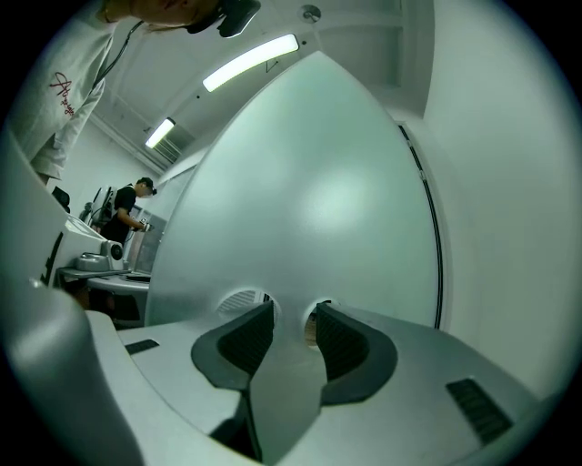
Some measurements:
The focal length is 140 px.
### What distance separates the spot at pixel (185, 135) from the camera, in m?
2.657m

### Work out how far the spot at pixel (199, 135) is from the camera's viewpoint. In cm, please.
268.7cm

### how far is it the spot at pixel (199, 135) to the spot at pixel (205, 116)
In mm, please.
643mm

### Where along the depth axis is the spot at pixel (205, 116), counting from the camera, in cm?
221.4cm

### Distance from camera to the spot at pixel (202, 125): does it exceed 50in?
Yes

